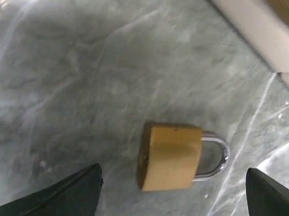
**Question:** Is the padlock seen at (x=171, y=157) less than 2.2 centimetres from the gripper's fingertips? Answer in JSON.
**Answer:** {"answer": true}

